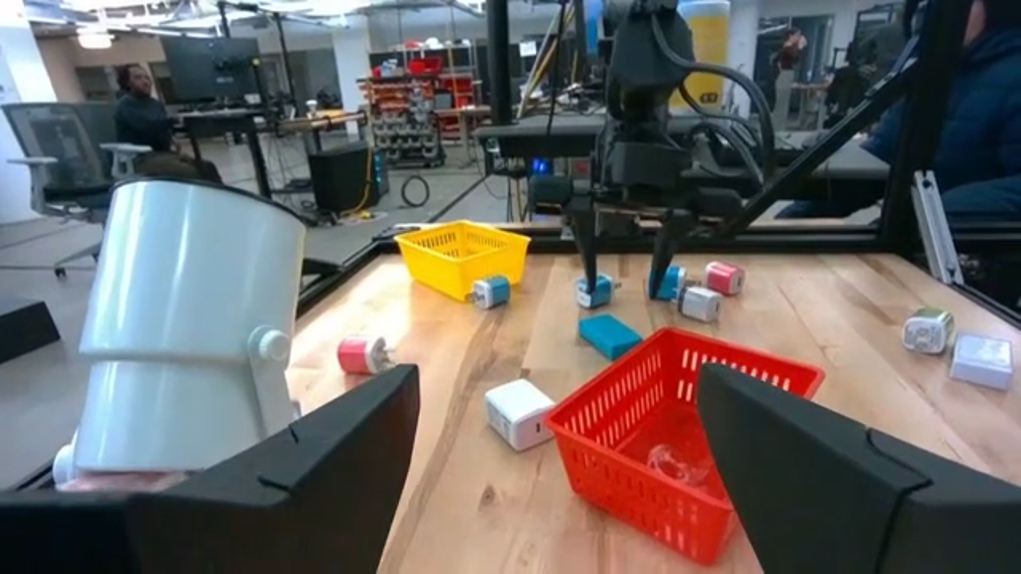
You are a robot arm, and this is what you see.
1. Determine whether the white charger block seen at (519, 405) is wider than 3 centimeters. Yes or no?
yes
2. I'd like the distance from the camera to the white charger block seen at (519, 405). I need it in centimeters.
roughly 36.2 centimeters
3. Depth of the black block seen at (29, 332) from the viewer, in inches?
roughly 97.8 inches
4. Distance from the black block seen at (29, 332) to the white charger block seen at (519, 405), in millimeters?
roughly 3182 millimeters
